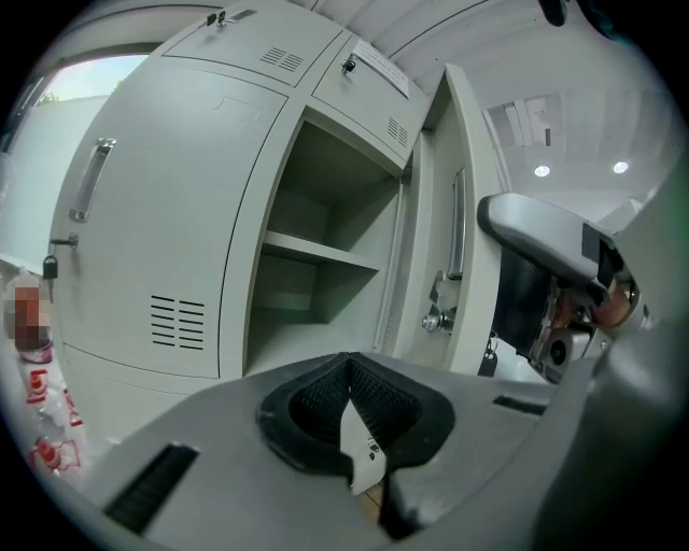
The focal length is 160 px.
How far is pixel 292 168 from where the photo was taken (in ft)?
1.276

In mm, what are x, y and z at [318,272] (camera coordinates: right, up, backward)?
(-108, 6, -640)

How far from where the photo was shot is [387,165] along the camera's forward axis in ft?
1.013

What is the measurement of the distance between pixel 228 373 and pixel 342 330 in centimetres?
33.0

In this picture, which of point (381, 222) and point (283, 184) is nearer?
point (381, 222)

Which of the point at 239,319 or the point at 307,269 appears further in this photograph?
the point at 307,269

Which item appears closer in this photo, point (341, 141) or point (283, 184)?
point (341, 141)

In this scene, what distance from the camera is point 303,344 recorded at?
33.8cm

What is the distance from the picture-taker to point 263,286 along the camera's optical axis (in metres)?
0.549

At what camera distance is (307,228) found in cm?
61.8

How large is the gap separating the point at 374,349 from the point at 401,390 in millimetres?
283

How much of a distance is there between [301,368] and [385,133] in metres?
0.425

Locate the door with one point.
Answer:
(474, 249)

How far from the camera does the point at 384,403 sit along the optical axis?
71 millimetres

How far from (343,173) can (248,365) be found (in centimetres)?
46.1

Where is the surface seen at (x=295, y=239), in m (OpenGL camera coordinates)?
(-0.080, 0.056, -0.252)

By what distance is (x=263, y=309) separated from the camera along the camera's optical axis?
52.7 centimetres

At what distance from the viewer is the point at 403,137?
1.033 feet
